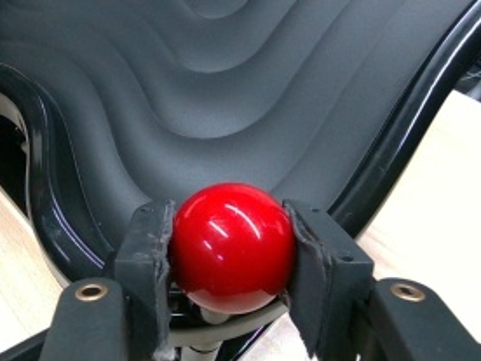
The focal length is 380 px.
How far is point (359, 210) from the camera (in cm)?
10.2
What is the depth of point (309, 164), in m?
0.134
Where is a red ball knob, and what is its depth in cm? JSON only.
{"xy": [232, 246], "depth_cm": 8.5}
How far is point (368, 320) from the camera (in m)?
0.070
